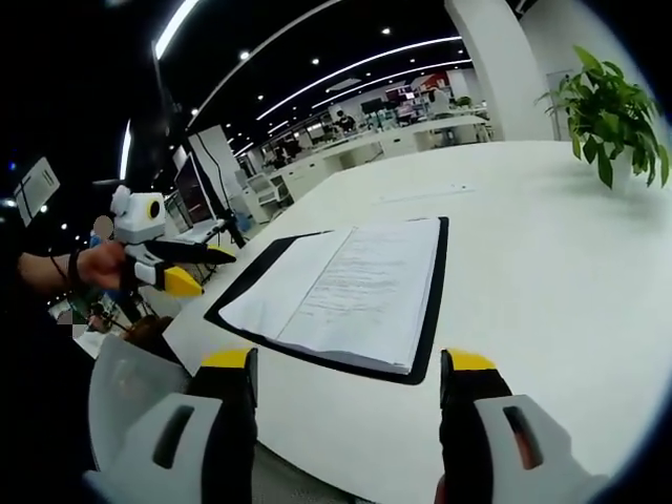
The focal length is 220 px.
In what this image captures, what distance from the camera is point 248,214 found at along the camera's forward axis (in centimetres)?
391.6

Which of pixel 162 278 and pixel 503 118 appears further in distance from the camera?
pixel 503 118

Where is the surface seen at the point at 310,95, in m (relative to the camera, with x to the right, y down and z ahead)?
(-0.905, -4.285, 4.698)

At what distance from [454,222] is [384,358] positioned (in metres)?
0.29

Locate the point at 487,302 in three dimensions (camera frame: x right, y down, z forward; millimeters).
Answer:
(166, 53, 216)

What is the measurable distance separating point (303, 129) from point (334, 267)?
19.580 ft

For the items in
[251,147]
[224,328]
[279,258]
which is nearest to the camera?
[224,328]

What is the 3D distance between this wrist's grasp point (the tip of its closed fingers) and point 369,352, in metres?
0.10

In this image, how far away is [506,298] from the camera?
20.6cm

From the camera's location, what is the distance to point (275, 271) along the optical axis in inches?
18.87

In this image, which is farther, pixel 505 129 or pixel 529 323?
pixel 505 129

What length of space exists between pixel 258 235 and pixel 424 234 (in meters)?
0.62

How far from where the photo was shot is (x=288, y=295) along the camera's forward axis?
370 millimetres

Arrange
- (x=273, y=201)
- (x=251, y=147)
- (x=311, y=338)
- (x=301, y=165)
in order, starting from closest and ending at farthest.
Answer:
(x=311, y=338) → (x=301, y=165) → (x=273, y=201) → (x=251, y=147)

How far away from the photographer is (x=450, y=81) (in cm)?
459.8

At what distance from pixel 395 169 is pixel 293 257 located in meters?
0.59

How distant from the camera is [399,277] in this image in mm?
301

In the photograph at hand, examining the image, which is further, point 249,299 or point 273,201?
point 273,201

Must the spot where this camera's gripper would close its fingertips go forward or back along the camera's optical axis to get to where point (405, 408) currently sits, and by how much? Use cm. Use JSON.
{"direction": "forward", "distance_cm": 3.6}

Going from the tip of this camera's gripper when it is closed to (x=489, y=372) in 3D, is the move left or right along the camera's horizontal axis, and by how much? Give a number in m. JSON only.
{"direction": "right", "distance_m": 0.050}

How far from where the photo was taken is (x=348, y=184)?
894 millimetres

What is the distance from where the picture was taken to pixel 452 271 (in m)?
0.28

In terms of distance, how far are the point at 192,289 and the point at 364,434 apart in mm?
220

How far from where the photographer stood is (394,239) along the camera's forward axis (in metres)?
0.39

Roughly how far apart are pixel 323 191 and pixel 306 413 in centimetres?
88.5

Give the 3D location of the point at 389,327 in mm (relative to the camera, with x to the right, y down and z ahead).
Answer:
(49, 78, 235)

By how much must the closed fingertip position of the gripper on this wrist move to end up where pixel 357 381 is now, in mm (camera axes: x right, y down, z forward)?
(10, 68, 80)
